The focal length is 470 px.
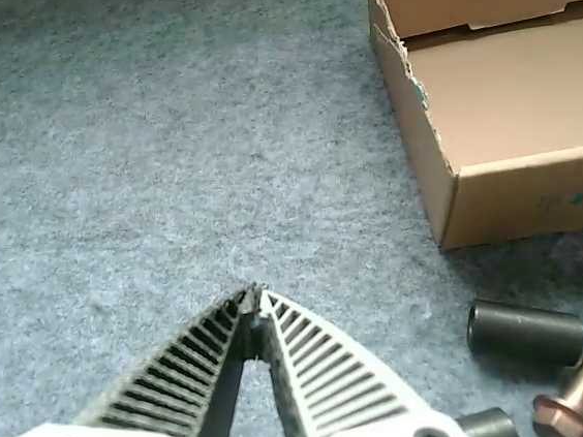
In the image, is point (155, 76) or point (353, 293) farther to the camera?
point (155, 76)

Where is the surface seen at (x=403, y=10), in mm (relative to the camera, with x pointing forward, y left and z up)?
(252, -60, 111)

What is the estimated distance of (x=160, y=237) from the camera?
0.227 m

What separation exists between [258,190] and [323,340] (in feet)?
0.444

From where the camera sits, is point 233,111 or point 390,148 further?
point 233,111

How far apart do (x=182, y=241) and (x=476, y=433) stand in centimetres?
14.6

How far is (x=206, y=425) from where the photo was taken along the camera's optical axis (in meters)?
0.085

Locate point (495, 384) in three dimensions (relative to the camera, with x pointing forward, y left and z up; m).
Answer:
(0.166, -0.072, -0.059)

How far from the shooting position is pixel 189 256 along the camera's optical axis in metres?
0.218

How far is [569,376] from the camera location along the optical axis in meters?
0.163

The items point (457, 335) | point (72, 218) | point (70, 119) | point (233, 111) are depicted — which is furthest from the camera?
point (70, 119)

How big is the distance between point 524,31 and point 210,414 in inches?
10.22

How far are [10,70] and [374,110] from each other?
0.262 m

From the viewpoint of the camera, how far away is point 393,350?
0.585 ft

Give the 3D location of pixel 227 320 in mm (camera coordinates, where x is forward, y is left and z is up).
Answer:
(114, 16, -25)

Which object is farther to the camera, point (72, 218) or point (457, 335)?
point (72, 218)

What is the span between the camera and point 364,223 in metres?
0.211

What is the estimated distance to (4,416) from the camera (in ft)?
0.625

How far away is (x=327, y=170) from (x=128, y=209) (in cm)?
10.4

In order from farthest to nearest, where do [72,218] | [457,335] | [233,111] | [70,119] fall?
[70,119], [233,111], [72,218], [457,335]

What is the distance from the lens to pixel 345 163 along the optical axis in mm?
232

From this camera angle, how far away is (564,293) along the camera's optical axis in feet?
0.587

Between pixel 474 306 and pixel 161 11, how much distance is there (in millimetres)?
294
